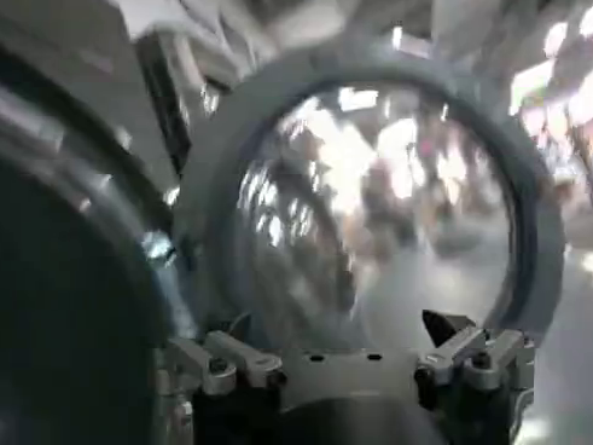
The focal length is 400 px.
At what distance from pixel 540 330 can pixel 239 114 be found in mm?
494

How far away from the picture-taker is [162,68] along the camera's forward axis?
2.203 feet

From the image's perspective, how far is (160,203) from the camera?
47.7 centimetres

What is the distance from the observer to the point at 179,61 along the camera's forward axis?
0.684m

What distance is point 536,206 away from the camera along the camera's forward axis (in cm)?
51.7

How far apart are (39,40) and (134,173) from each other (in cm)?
14.9

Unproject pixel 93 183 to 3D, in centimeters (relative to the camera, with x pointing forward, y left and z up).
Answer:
(42.9, 21.0, 4.1)

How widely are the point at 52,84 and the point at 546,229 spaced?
0.599 meters

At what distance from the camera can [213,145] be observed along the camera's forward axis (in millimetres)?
522

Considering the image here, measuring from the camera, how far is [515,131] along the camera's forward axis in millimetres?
528

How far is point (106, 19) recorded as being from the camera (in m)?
0.491

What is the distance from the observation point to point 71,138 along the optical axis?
0.420 m

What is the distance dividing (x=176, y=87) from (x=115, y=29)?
169 millimetres

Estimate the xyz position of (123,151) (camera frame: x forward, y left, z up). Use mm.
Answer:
(453, 190, 78)

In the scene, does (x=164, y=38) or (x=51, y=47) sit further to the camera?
(x=164, y=38)

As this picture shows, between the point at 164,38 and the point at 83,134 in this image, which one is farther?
the point at 164,38

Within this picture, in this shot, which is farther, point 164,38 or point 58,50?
point 164,38

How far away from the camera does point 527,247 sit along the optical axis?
52.5 centimetres

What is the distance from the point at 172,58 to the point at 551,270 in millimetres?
666

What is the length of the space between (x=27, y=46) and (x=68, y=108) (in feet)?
0.193

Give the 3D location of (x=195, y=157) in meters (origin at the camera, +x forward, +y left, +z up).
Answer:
(0.514, 0.127, 0.082)
